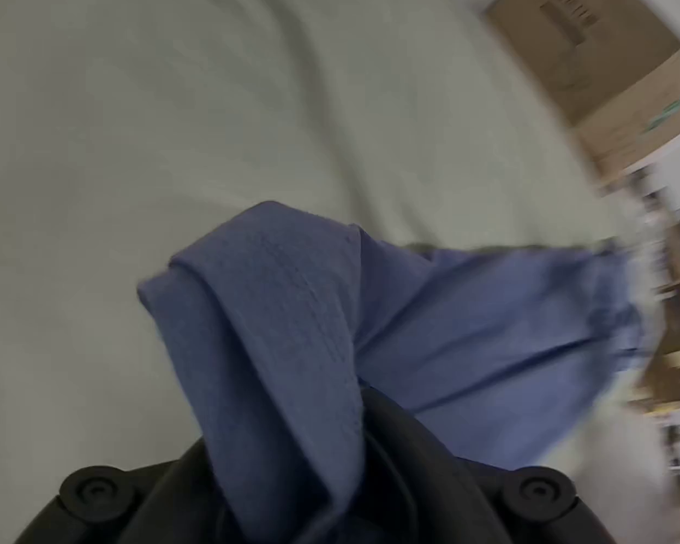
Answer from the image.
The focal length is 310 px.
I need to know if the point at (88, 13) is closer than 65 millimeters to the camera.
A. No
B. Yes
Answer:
A
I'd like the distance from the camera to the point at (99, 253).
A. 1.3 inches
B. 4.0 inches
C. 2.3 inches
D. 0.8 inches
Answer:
B
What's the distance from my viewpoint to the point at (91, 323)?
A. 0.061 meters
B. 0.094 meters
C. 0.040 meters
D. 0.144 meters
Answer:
B
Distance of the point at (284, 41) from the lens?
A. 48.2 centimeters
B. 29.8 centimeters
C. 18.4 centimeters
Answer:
C
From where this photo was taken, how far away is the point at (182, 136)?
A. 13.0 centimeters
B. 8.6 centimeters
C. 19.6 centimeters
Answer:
A
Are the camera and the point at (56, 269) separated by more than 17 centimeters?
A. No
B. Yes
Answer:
A
